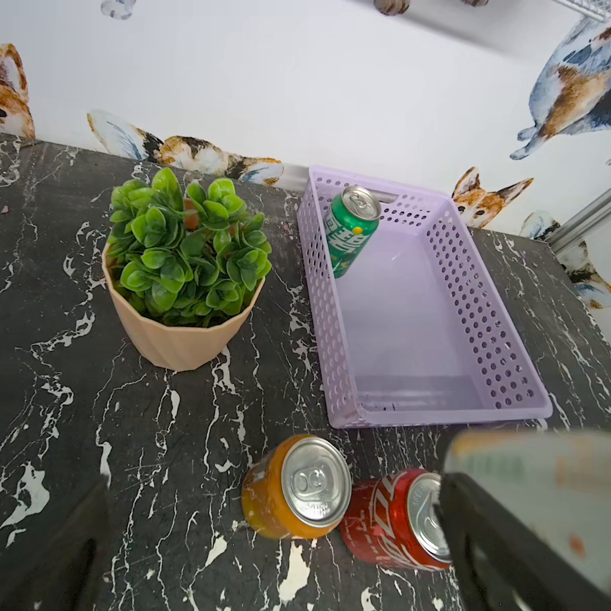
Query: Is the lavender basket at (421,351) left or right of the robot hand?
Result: Right
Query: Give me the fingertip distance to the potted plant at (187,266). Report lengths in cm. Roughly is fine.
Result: Around 20 cm
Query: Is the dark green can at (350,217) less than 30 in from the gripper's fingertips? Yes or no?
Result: Yes
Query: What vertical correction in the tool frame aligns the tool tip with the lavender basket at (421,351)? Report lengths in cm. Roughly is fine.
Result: Down 19 cm
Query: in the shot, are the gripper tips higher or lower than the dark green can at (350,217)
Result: Lower
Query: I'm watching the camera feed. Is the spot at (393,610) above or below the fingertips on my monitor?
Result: Below
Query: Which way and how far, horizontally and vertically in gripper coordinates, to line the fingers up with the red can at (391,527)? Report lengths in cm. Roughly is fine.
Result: Right 8 cm, then down 18 cm
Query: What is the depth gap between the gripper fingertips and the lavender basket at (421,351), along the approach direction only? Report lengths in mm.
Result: Around 336 mm
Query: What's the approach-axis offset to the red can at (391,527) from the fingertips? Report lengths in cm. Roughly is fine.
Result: Around 10 cm
